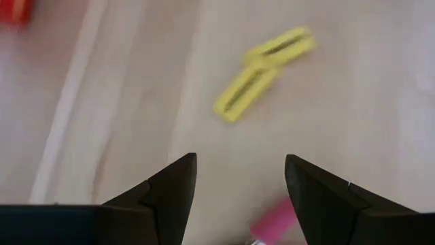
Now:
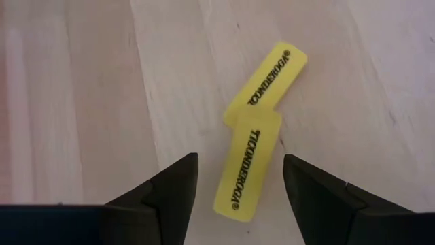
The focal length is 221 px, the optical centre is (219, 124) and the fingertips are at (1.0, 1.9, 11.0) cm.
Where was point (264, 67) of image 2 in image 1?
[278, 40]
